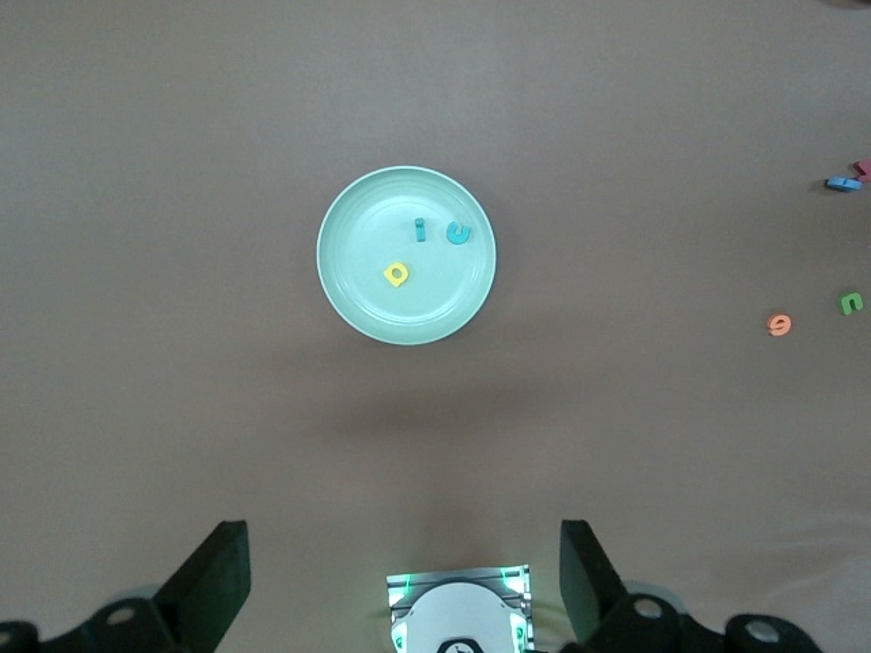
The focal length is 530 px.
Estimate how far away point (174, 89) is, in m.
0.560
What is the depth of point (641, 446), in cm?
67.5
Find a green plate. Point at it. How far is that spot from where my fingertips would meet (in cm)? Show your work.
Where the fingertips would meet: at (406, 531), depth ≈ 16.4 cm
Green plate: at (370, 244), depth ≈ 59.8 cm
Ahead = object depth - fingertip depth = 59.8 - 16.4 = 43.4 cm
Right of the fingertips ≈ -6.8 cm
Down from the fingertips ≈ -16.2 cm
Distance = √(ahead² + right² + down²) = √(43.4² + (-6.8)² + (-16.2)²) = 46.8 cm
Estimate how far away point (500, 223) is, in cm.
60.2
